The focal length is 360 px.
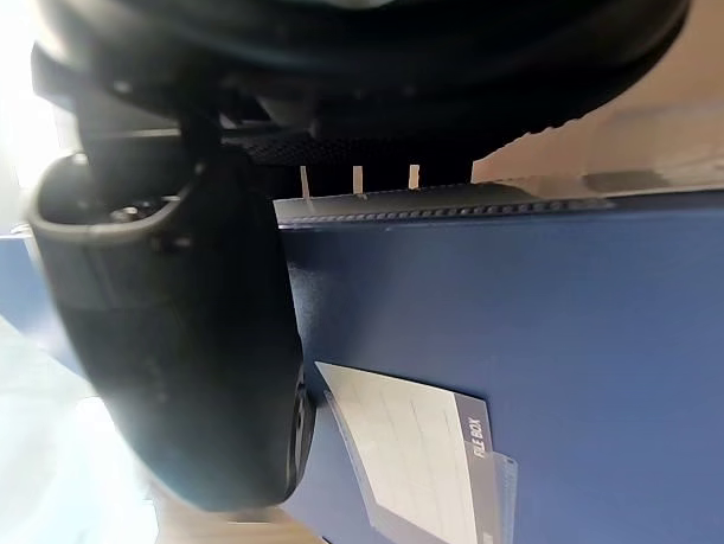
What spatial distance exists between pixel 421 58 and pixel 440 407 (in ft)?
0.20

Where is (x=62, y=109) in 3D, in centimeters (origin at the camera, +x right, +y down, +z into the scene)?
(-4.0, -2.2, 4.8)

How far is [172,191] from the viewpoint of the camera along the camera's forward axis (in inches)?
1.89

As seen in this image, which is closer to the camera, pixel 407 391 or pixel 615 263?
pixel 615 263

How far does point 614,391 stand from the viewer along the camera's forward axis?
5.2 cm

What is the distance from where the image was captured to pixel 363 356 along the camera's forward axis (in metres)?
0.08

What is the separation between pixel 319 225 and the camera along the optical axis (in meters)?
0.07

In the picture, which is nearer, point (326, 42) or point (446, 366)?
point (326, 42)

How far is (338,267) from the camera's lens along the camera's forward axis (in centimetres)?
7.1

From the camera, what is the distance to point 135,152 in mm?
47

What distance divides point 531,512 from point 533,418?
2.6cm

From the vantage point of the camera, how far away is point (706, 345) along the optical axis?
0.143 ft

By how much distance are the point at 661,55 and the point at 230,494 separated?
104 millimetres

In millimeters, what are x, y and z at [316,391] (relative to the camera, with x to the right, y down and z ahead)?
(-12, 32, 95)

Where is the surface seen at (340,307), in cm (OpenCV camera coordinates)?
(-0.5, 0.8, 7.6)

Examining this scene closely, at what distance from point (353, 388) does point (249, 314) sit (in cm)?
4.2

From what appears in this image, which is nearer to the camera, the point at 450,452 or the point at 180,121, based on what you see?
the point at 180,121

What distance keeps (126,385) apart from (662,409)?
75 millimetres

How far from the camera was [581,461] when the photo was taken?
6.0 centimetres

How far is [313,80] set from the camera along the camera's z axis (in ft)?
0.16

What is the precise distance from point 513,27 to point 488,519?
95mm
